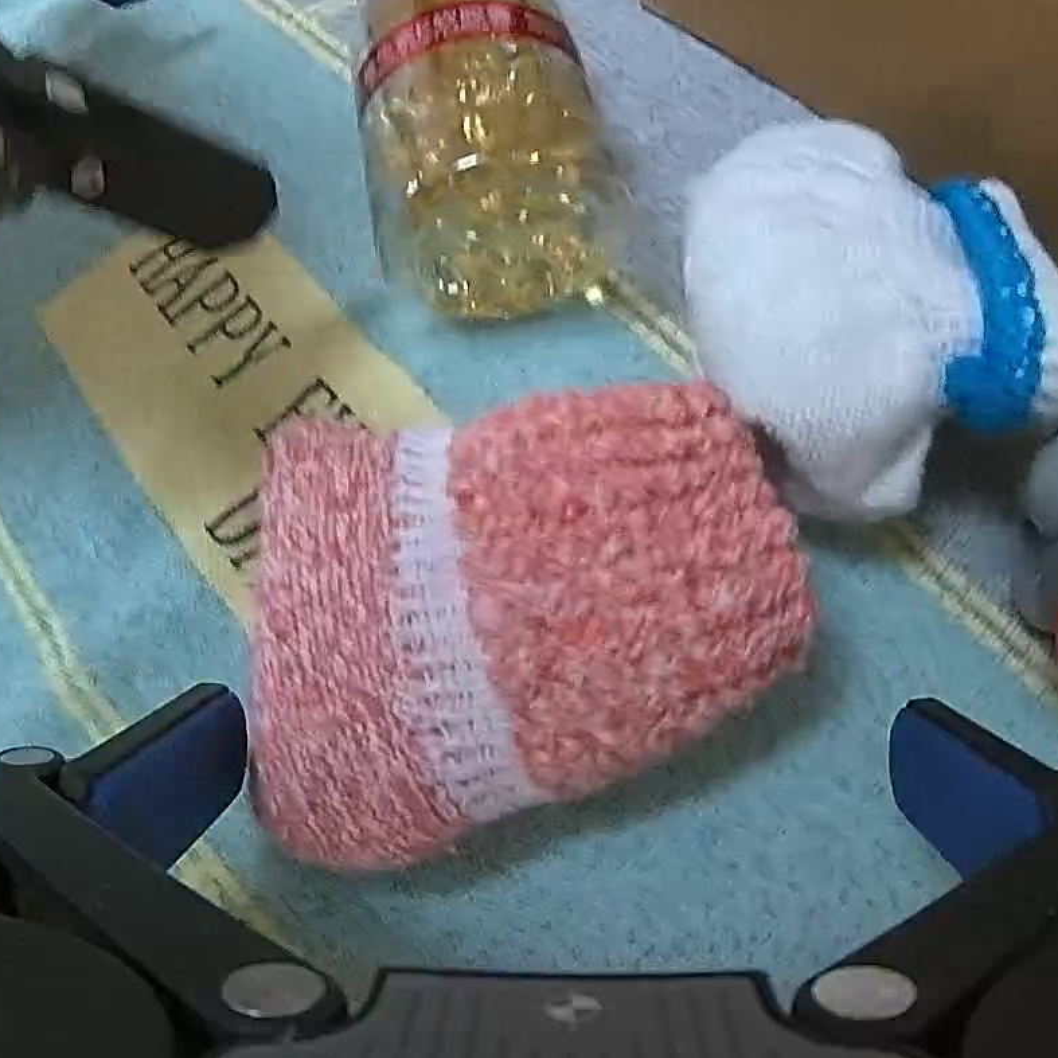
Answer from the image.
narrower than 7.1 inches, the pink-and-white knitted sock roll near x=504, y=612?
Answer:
Yes
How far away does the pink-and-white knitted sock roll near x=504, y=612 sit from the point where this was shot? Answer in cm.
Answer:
13.1 centimeters
